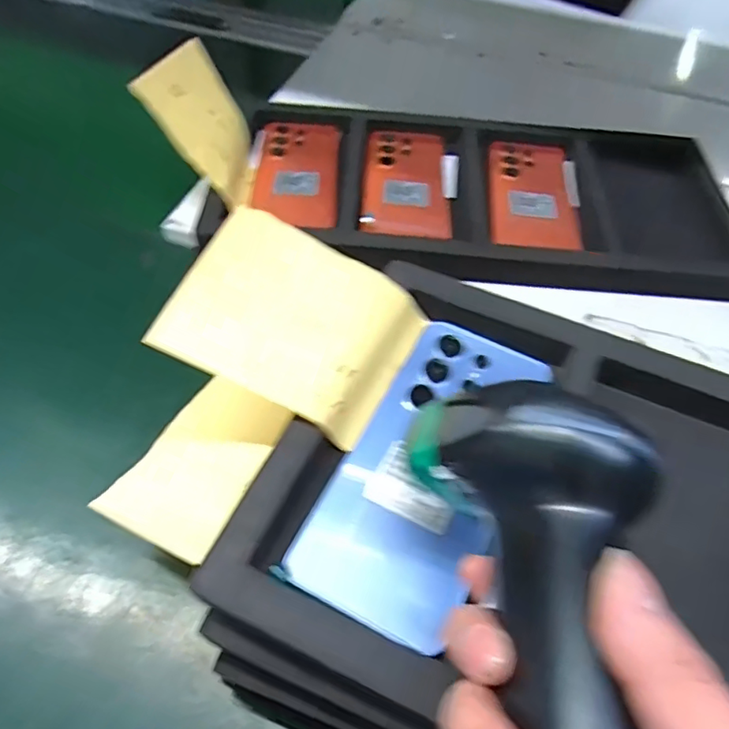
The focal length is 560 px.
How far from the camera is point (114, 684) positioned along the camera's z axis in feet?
1.017

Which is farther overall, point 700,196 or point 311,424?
point 700,196

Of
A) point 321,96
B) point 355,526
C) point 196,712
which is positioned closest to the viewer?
point 355,526

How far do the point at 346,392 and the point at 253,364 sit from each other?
0.165 ft

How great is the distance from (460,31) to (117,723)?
887 mm

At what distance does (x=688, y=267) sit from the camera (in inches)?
18.91

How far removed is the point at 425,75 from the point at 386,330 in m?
0.558

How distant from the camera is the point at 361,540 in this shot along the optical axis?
0.258 metres

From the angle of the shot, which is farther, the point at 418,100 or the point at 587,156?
the point at 418,100

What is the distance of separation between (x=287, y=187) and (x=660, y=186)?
0.374m

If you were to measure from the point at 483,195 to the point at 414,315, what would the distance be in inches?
10.33

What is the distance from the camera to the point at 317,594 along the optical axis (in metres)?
0.245

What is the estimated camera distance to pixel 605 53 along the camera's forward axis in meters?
0.796

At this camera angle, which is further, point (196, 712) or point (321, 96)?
point (321, 96)

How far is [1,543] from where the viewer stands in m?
0.360

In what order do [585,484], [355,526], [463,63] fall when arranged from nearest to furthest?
[585,484] < [355,526] < [463,63]

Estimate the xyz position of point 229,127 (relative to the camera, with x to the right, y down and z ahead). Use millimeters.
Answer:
(-124, -219, 519)

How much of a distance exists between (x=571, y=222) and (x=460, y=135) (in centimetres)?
15.7

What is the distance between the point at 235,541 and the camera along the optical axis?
24.4 centimetres

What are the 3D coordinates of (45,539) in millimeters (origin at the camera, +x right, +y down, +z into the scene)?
(-208, 114, 365)

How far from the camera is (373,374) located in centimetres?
30.7

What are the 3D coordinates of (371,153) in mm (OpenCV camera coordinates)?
(8, -212, 565)

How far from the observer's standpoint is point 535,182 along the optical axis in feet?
1.838
